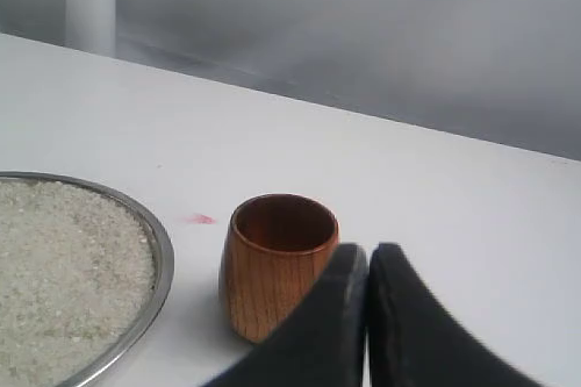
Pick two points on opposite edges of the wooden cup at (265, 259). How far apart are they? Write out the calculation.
Physical size ≈ 8.8 cm
Edge pixels: (229, 316), (306, 197)
Apparent size = √((306 − 229)² + (316 − 197)²) = 142 px
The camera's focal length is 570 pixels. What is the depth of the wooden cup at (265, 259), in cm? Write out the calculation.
Distance = focal length × physical size / apparent size = 570 × 8.8 / 142 = 35.3 cm
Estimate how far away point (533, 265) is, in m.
0.497
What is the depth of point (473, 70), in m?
0.795
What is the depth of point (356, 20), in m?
0.807
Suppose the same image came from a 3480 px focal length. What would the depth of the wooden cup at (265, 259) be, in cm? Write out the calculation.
Distance = focal length × physical size / apparent size = 3480 × 8.8 / 142 = 215.7 cm
